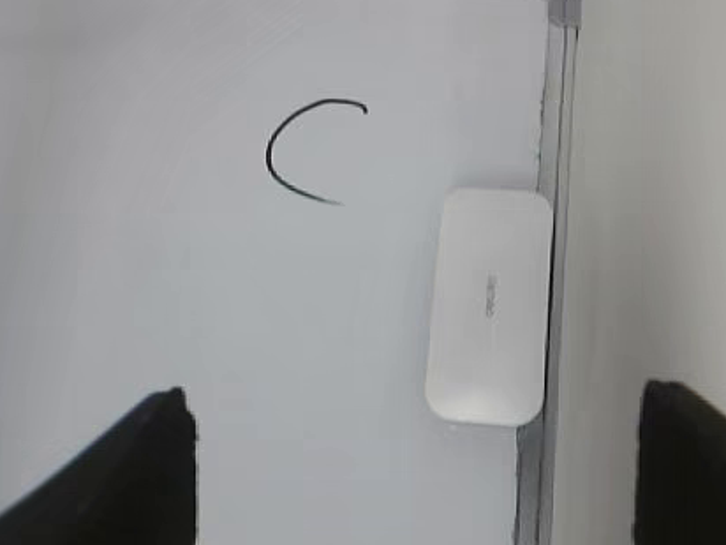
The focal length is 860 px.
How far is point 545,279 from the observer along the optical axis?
1.531ft

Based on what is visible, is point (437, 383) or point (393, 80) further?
point (393, 80)

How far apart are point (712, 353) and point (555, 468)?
0.107m

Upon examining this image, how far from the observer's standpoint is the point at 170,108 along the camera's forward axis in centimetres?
55.7

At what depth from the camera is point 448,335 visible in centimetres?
45.7

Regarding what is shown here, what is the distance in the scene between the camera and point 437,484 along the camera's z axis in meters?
0.459

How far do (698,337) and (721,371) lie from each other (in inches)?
0.85

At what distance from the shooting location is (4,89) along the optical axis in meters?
0.580

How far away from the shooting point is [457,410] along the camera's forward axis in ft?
1.472

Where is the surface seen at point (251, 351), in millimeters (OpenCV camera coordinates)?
(-64, 45, 499)

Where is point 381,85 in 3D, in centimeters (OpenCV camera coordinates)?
(1.2, -11.7, 53.9)

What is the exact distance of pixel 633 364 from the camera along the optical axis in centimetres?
47.0

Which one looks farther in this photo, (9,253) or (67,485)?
(9,253)

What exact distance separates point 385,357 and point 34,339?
0.680 feet

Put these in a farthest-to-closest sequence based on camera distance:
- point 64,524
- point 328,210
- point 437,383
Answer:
point 328,210 → point 437,383 → point 64,524

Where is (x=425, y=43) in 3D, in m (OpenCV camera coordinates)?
(0.040, -0.145, 0.543)

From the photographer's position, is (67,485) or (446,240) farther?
(446,240)

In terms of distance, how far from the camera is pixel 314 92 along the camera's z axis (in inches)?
21.45

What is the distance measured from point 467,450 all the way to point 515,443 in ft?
0.084

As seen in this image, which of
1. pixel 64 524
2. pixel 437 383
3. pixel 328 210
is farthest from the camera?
pixel 328 210

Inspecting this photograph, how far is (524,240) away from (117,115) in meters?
0.272

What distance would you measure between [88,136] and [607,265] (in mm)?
330

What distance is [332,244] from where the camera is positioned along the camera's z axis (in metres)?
0.512
